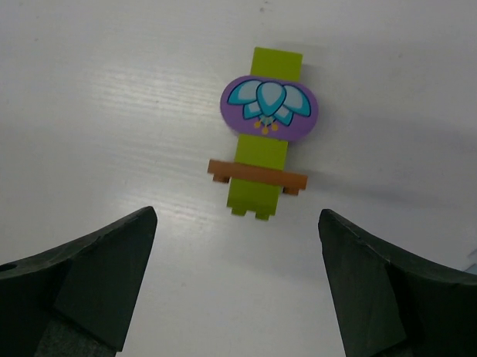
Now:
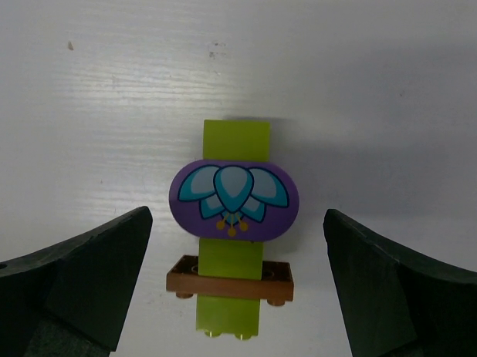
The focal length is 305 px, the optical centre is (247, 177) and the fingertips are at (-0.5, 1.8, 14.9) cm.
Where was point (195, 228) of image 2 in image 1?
[237, 126]
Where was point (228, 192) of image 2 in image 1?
[266, 101]
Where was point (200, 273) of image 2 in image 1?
[235, 160]
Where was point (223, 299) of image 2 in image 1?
[251, 182]
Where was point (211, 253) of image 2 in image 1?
[247, 145]
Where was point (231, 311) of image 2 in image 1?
[256, 193]
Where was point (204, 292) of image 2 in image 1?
[237, 176]
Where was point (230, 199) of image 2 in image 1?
[267, 106]
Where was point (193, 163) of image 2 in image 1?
[242, 77]
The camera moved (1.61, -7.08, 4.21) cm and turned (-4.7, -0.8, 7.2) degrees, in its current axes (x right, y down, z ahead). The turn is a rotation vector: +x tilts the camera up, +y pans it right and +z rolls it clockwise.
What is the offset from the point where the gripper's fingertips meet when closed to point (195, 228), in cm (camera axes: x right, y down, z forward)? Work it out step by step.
Match in image 1: (237, 126)
Lens distortion: small
Without the rotation = (237, 126) rotated by (4.7, 0.8, -7.2) degrees = (233, 101)
Disparity in y = 101 - 228 = -127 px
Pixels from centre = 101 - 177 = -76 px
Depth = (focal length · move down - pixels from centre · move ahead) / disparity = (305 · (-7.08) - (-76) · 4.21) / (-127) = (-2159.4 - (-319.96)) / (-127) = -1839.44 / (-127) = 14.5 cm
Right of the camera = (x - centre x) · depth / focal length = (195 - 247) · 14.5 / 305 = -2.5 cm
Down from the camera = (y - centre y) · depth / focal length = (228 - 177) · 14.5 / 305 = 2.4 cm
From the fingertips = (right, down, depth) - fingertips = (-2.5, 2.4, 14.5) - (-0.5, 1.8, 14.9) = (-2.0, 0.6, -0.4) cm
Would the fingertips close on that exact spot? yes
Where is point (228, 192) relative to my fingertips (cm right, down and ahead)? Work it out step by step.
Match in image 1: (266, 101)
Lens distortion: small
Without the rotation = (266, 101) rotated by (4.7, 0.8, -7.2) degrees = (259, 72)
Disparity in y = 72 - 192 = -120 px
Pixels from centre = 72 - 177 = -105 px
Depth = (focal length · move down - pixels from centre · move ahead) / disparity = (305 · (-7.08) - (-105) · 4.21) / (-120) = (-2159.4 - (-442.05)) / (-120) = -1717.35 / (-120) = 14.3 cm
Right of the camera = (x - centre x) · depth / focal length = (228 - 247) · 14.3 / 305 = -0.9 cm
Down from the camera = (y - centre y) · depth / focal length = (192 - 177) · 14.3 / 305 = 0.7 cm
From the fingertips = (right, down, depth) - fingertips = (-0.9, 0.7, 14.3) - (-0.5, 1.8, 14.9) = (-0.4, -1.1, -0.6) cm
Would the fingertips close on that exact spot? maybe
